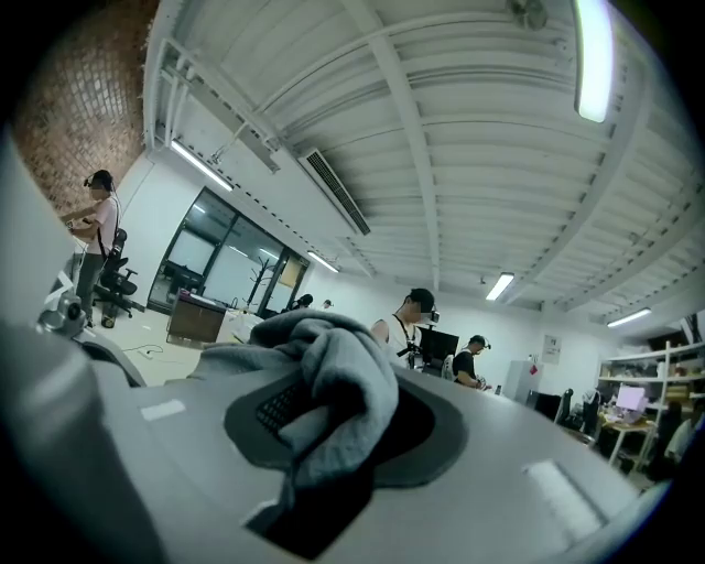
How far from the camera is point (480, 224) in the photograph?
1.812 metres

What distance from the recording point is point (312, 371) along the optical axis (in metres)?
0.081

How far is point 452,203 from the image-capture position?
5.792 ft

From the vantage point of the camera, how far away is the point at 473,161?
119.2 centimetres

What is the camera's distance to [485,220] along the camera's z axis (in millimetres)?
1731
